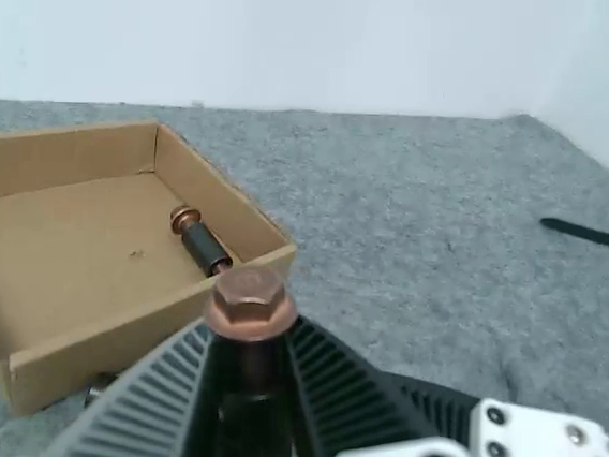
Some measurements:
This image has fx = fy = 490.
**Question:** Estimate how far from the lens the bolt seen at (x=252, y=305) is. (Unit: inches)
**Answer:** 4

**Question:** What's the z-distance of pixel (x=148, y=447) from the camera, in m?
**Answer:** 0.08

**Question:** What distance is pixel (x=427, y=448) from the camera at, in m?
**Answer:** 0.08

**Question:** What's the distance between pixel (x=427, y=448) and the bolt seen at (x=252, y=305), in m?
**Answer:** 0.05

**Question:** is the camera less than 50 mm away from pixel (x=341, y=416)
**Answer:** no

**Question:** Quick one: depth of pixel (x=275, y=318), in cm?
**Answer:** 11

